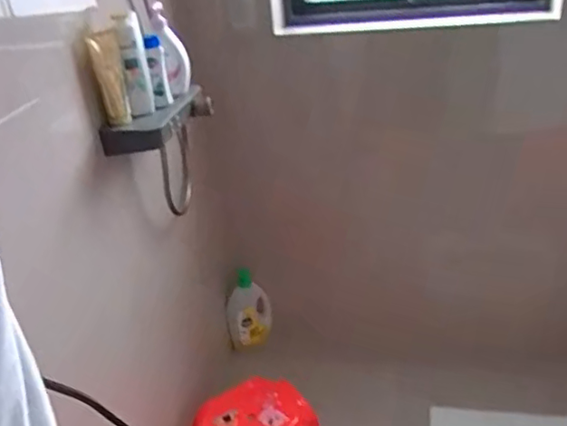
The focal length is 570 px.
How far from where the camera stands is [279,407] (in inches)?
61.93

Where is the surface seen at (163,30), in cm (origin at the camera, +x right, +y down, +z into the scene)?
(-27.6, -42.0, 130.5)

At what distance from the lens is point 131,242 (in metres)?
1.51

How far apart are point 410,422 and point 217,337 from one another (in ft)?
2.65

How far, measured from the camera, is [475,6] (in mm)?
1570

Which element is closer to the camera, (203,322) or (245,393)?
(245,393)

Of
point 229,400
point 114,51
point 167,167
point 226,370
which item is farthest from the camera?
point 226,370

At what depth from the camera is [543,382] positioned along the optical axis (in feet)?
6.74

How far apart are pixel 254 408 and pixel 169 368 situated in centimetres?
75.6

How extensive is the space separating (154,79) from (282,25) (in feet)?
2.33

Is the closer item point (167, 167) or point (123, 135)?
point (123, 135)

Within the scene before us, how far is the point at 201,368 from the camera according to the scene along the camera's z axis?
2256mm

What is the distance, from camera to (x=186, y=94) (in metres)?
1.35

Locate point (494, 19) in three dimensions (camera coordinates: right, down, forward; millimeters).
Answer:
(591, -541, 1587)

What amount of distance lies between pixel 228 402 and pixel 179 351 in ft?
2.43

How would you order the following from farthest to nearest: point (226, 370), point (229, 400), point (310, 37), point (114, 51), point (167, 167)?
point (226, 370), point (310, 37), point (229, 400), point (167, 167), point (114, 51)

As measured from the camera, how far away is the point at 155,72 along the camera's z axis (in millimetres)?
1273

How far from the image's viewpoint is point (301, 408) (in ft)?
5.17

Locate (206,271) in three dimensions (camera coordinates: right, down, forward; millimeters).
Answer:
(-293, 223, 2170)

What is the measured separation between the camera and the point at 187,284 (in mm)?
2242

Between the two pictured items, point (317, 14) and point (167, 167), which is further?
point (317, 14)

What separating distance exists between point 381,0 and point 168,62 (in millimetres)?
702

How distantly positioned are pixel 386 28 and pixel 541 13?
41.0 centimetres
